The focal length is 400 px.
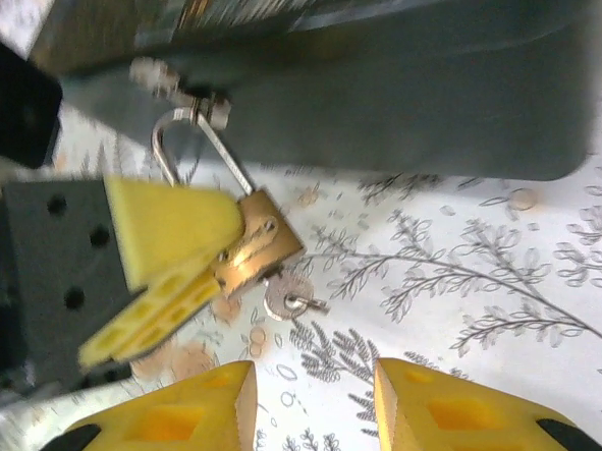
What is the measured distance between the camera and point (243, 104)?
0.149 meters

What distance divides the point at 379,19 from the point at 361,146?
0.064 metres

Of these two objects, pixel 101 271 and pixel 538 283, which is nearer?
pixel 101 271

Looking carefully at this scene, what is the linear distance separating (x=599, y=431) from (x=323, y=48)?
0.470 feet

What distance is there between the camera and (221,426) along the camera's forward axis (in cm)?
6.4

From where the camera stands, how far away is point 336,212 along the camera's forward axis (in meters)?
0.191

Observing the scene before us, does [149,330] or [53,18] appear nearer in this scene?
[149,330]

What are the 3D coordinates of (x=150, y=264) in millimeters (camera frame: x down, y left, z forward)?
(10, 40, 107)

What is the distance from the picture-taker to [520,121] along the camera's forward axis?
0.352ft

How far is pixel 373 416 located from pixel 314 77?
5.03 inches

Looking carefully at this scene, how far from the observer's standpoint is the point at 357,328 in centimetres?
16.9

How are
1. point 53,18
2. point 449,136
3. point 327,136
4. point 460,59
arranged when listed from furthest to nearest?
1. point 53,18
2. point 327,136
3. point 449,136
4. point 460,59

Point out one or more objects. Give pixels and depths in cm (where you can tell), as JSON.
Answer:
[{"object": "floral tablecloth", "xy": [491, 289], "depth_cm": 14.8}, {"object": "small silver key", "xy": [289, 300]}, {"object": "padlock", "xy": [259, 246], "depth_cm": 12.6}, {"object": "thin silver shackle", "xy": [171, 138], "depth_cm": 22.4}]

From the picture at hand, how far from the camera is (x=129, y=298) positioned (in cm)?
10.6

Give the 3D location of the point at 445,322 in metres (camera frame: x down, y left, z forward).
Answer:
(0.038, -0.056, 0.152)

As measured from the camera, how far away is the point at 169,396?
2.90 inches

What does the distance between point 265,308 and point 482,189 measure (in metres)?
0.112

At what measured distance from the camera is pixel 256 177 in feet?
0.728
